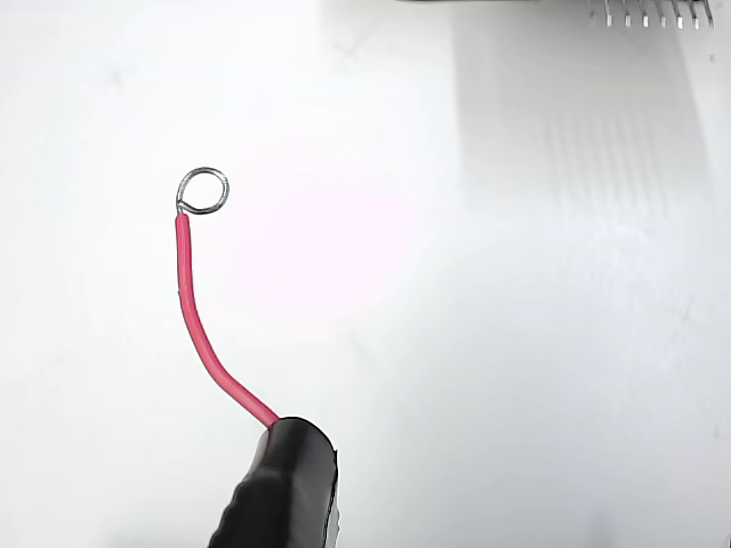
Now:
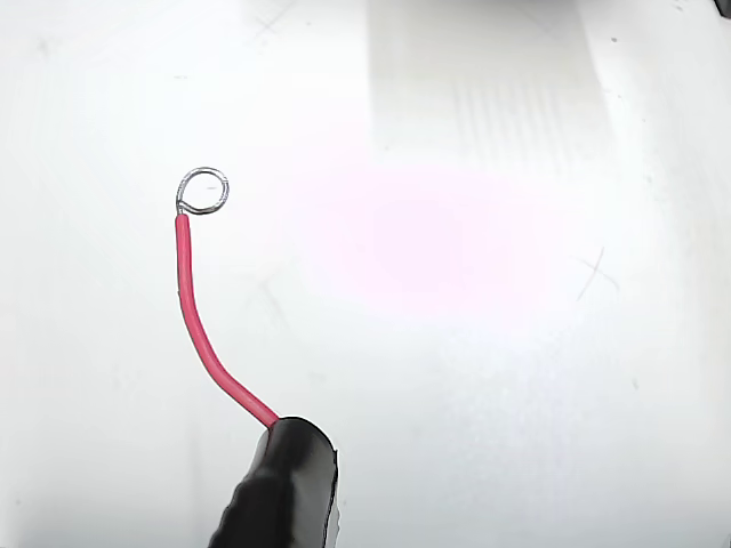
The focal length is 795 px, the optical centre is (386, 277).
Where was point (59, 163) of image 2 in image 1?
[140, 209]
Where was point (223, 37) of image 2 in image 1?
[302, 65]
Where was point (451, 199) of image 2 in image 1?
[537, 248]
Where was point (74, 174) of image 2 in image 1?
[155, 220]
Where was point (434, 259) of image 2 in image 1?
[517, 315]
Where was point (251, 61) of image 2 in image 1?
[332, 93]
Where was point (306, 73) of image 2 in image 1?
[390, 106]
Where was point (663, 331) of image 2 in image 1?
out of view
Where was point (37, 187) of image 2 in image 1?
[118, 235]
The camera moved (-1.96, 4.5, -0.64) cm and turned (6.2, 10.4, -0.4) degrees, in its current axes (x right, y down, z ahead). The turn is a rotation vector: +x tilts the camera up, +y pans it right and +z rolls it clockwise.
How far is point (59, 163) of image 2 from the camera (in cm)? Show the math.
In image 1: (140, 209)
Lens distortion: too large to triangulate
Depth ≈ 26.6 cm
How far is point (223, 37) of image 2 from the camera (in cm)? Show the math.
In image 1: (302, 65)
Lens distortion: too large to triangulate
Depth ≈ 29.3 cm
